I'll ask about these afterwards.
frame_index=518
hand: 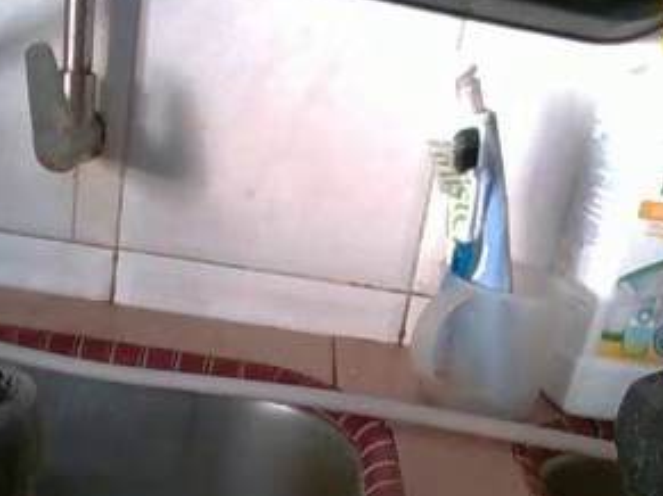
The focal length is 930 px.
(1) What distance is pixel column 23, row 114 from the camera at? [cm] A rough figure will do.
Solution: 56 centimeters
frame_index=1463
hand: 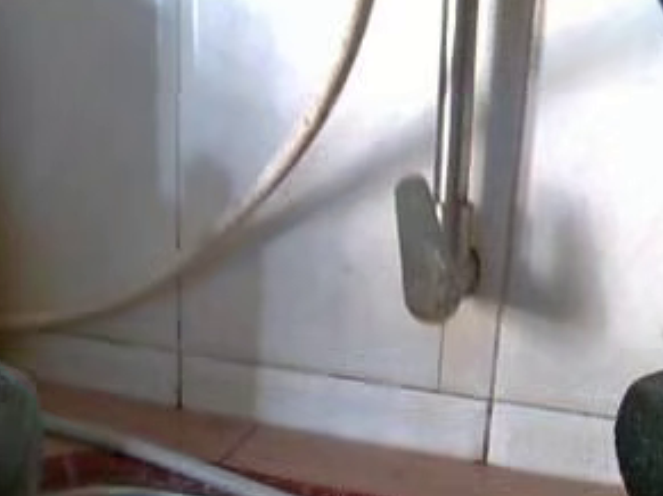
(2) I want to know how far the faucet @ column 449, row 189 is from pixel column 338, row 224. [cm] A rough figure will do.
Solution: 8 centimeters
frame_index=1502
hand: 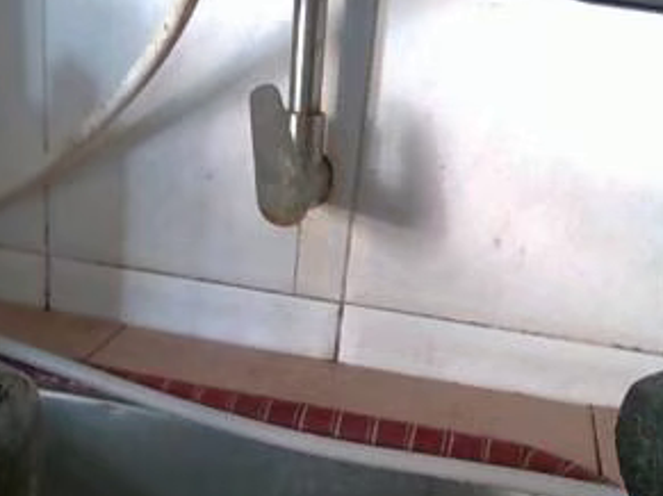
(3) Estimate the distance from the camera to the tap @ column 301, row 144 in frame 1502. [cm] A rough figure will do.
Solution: 46 centimeters
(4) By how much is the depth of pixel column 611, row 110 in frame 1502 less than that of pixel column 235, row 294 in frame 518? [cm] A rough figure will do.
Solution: 11 centimeters
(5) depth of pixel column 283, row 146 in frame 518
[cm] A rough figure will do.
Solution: 57 centimeters
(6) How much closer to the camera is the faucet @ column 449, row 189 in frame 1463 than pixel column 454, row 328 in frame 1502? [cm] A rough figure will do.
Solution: 7 centimeters
